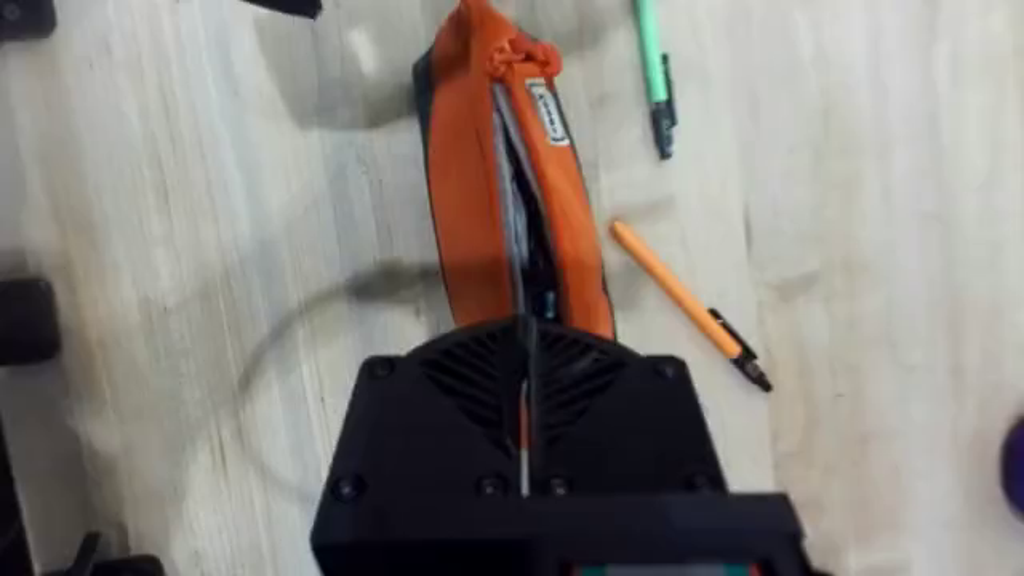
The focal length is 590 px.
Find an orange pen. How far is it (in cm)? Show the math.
Position in the image: (688, 312)
Edge pixels: (616, 221), (772, 388)
Size in pixels = √((772 - 616)² + (388 - 221)²) = 229 px
Physical size ≈ 14.6 cm
Distance from the camera = focal length · physical size / size in pixels = 590 · 14.6 / 229 = 37.6 cm
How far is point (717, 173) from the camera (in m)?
0.36
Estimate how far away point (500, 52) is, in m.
0.25
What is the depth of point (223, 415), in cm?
34.3
